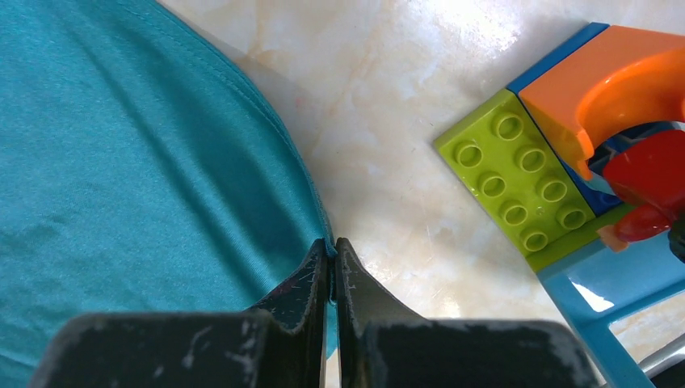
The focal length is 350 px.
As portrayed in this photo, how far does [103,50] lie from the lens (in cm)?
12.7

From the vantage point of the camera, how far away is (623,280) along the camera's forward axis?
0.126m

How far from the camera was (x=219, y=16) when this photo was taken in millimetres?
120

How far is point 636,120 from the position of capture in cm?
11.1

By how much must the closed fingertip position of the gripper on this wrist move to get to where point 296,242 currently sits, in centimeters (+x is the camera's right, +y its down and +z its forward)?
(-1.8, 0.2, 1.6)

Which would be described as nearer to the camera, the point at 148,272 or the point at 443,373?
the point at 443,373

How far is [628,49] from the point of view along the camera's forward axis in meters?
0.093

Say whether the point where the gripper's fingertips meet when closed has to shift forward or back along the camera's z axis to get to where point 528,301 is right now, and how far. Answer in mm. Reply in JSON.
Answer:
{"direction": "forward", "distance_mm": 26}

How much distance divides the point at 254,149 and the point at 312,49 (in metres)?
0.046

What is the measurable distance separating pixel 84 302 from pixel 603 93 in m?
0.253

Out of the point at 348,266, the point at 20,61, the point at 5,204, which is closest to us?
the point at 348,266

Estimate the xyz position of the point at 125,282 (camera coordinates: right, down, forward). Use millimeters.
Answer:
(-116, 46, 185)

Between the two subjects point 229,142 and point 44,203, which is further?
point 44,203

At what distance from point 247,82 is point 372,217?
0.249 ft

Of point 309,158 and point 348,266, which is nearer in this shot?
point 348,266

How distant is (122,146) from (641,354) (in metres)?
0.283

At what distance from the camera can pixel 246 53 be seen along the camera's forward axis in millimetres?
126

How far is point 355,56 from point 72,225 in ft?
0.520

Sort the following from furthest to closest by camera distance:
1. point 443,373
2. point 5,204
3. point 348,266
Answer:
point 5,204 > point 348,266 > point 443,373

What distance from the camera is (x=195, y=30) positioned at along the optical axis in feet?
0.403

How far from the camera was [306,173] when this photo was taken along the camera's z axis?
14.5 cm

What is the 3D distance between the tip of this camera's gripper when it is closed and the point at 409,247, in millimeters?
38

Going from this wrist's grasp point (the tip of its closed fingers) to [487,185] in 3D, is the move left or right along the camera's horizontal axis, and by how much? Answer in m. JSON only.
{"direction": "right", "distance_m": 0.060}

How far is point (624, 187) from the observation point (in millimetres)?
105

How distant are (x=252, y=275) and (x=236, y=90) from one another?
3.57 inches

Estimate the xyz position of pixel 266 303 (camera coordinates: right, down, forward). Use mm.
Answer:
(-18, 25, 81)

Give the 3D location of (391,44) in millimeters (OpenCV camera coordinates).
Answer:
(17, -53, 122)
